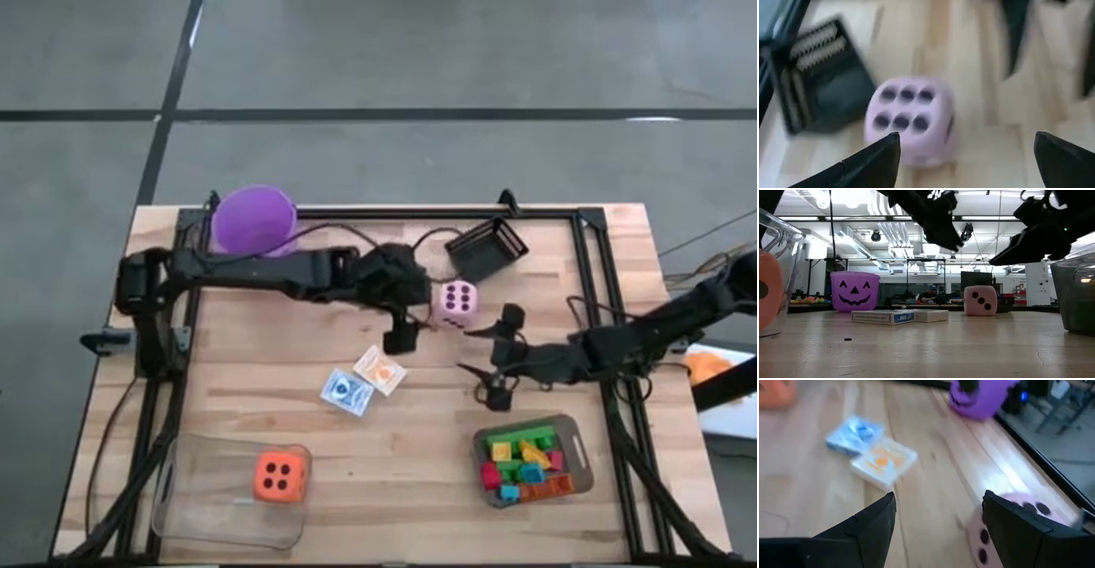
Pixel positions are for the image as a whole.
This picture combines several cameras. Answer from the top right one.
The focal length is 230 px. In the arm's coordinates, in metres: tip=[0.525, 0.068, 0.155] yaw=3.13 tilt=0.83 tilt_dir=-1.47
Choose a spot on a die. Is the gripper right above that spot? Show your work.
Die: pixel (908, 119)
Where the gripper would land: (975, 186)
Error right in the picture ≈ -0.059 m
Error up in the picture ≈ 0.051 m
Picture right, in the arm's axes = (cos(yaw), sin(yaw)) = (cos(3.13), sin(3.13)) = (-1.000, 0.012)
Picture up, in the arm's axes = (-sin(yaw), cos(yaw)) = (-0.012, -1.000)
Move = error right × picture right + error up × picture up = -0.059 × (-1.000, 0.012) + 0.051 × (-0.012, -1.000) = (0.058, -0.052) m
Goal = tip + move = (0.525, 0.068) + (0.058, -0.052) = (0.583, 0.016) m
Distance to move = √(0.058² + (-0.052)²) = 0.078 m
Lined up (within 0.02 m)? 0.078 ≥ 0.02, so no
